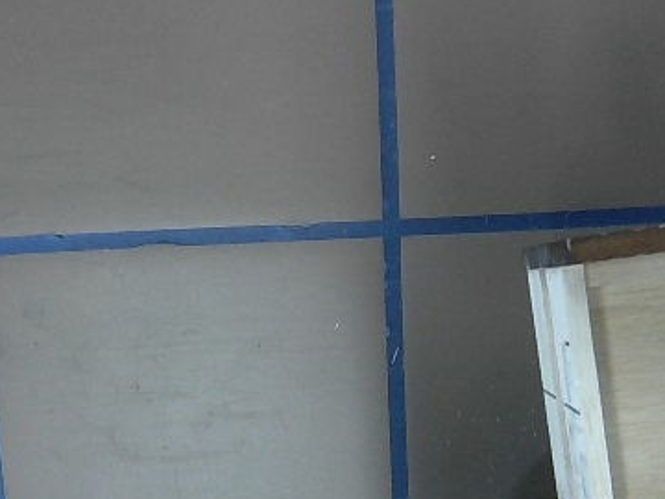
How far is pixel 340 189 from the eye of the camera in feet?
1.59

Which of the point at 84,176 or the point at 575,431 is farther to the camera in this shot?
the point at 84,176

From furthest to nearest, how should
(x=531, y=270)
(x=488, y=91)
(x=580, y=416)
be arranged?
(x=488, y=91)
(x=531, y=270)
(x=580, y=416)

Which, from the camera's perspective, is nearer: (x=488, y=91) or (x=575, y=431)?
(x=575, y=431)

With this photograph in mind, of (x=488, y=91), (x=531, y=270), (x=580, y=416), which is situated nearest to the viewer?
(x=580, y=416)

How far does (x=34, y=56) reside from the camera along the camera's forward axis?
48.4cm

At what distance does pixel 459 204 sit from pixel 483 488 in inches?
6.46

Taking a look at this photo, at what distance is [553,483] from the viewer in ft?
1.61

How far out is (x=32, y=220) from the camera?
48.8cm

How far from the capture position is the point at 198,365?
0.49m

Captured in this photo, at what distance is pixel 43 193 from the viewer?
487 mm

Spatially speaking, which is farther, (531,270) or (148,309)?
(148,309)

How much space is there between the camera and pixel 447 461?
1.607 feet

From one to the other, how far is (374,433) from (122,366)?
14.9cm

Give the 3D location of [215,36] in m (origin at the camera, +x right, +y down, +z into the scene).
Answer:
(-0.064, -0.116, 0.481)

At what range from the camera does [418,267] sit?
485 millimetres

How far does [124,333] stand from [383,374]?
0.489 ft

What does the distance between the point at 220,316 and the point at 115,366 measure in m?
0.07

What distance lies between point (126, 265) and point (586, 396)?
0.28 meters

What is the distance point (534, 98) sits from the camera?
48.0 cm

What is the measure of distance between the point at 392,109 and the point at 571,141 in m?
0.10

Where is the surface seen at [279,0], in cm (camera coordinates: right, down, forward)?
(-2.9, -13.4, 48.0)

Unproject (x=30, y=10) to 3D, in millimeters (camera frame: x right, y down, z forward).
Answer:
(-165, -130, 483)
